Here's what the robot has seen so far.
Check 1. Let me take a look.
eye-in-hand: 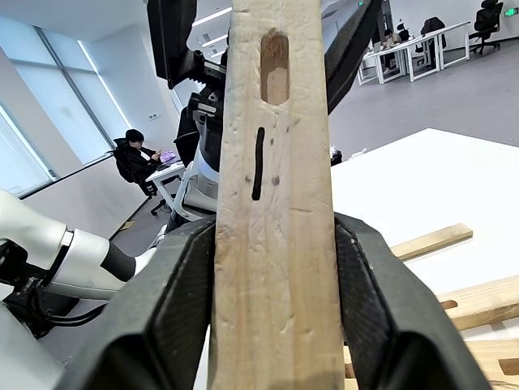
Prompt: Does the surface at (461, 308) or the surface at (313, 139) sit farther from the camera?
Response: the surface at (461, 308)

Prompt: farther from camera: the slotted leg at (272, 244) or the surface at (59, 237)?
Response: the surface at (59, 237)

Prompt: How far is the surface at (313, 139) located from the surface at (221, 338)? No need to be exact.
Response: 7 centimetres

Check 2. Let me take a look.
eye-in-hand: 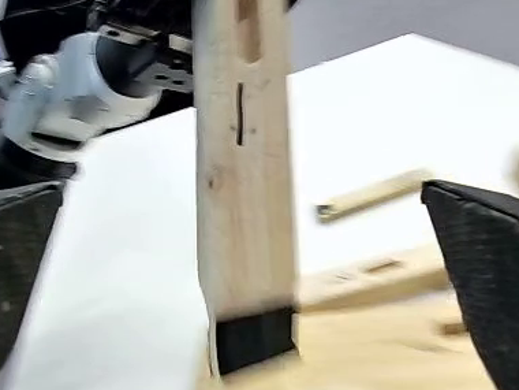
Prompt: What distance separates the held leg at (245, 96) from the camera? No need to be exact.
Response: 17 centimetres

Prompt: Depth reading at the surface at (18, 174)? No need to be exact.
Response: 32 centimetres

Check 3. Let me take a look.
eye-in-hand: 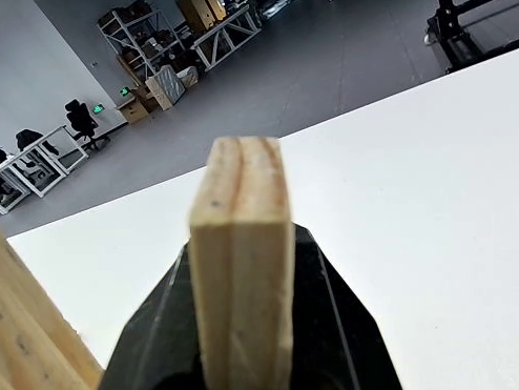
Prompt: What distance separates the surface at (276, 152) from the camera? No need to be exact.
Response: 7 centimetres

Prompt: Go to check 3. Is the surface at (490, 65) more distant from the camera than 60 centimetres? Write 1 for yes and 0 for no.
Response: 0

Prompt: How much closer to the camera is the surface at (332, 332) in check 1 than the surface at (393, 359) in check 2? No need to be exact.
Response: 21 centimetres

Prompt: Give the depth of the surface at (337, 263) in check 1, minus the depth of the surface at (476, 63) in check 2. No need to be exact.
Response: -58 centimetres

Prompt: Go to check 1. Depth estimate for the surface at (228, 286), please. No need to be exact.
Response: 8 centimetres

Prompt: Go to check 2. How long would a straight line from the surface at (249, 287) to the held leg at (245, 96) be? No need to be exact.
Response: 8 centimetres

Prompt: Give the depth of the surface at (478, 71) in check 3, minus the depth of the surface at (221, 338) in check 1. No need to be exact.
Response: 21 centimetres

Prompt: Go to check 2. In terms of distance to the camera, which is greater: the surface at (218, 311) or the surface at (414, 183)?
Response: the surface at (414, 183)

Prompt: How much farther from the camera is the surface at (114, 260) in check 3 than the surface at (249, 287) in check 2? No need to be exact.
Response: 18 centimetres

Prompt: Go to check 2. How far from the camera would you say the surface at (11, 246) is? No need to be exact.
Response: 7 centimetres

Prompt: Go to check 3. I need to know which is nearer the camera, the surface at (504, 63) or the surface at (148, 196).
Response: the surface at (504, 63)

